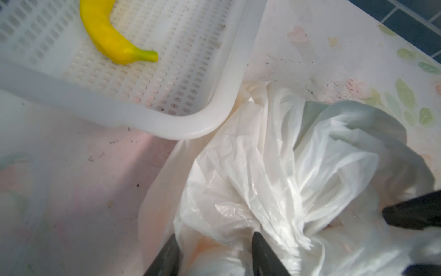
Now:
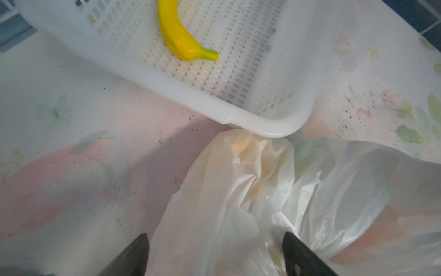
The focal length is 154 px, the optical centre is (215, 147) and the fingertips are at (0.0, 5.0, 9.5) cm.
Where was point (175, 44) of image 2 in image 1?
[102, 46]
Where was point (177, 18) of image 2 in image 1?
[105, 18]
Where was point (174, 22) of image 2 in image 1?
[99, 21]
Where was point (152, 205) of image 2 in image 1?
[77, 241]
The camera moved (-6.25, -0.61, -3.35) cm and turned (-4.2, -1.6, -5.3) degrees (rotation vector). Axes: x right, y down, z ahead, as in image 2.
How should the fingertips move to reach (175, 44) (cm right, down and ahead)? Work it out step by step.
Same point in image 1: (102, 46)
Lens distortion: small
With the camera's turn undone = (102, 46) rotated by (4.2, 1.6, 5.3) degrees = (113, 21)
Parallax in x = 113 - 175 = -62 px
Pixels from centre = 113 - 215 = -102 px
Depth = (focal length × move right - pixels from centre × move ahead) / parallax = (154 × (-6.25) - (-102) × (-3.35)) / (-62) = (-962.5 - 341.7) / (-62) = -1304.2 / (-62) = 21.0 cm
Right of the camera ≈ -5.5 cm
Down from the camera ≈ -13.1 cm
Offset = (right, down, depth) - fingertips = (-5.5, -13.1, 21.0) - (0.0, 5.0, 9.5) = (-5.5, -18.1, 11.5) cm
Would closing now pinch that exact spot? no
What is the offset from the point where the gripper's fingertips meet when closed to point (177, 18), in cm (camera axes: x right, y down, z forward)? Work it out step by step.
Same point in image 1: (105, 18)
Lens distortion: small
With the camera's turn undone = (105, 18) rotated by (4.2, 1.6, 5.3) degrees = (117, -10)
Parallax in x = 117 - 177 = -60 px
Pixels from centre = 117 - 215 = -98 px
Depth = (focal length × move right - pixels from centre × move ahead) / parallax = (154 × (-6.25) - (-98) × (-3.35)) / (-60) = (-962.5 - 328.3) / (-60) = -1290.8 / (-60) = 21.5 cm
Right of the camera ≈ -5.3 cm
Down from the camera ≈ -16.9 cm
Offset = (right, down, depth) - fingertips = (-5.3, -16.9, 21.5) - (0.0, 5.0, 9.5) = (-5.3, -21.9, 12.0) cm
Would closing now pinch that exact spot? no
